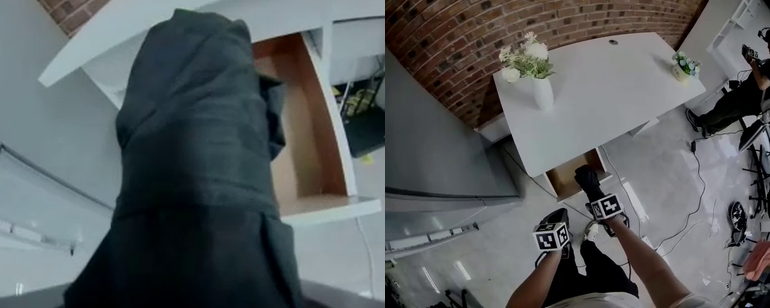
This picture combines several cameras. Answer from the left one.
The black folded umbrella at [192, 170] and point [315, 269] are 721 millimetres apart.
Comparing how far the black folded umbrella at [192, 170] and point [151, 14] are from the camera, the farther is point [151, 14].
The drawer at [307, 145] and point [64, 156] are 598 millimetres apart.
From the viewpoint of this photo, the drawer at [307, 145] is 326 millimetres away.
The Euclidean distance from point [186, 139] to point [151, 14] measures 151 millimetres.
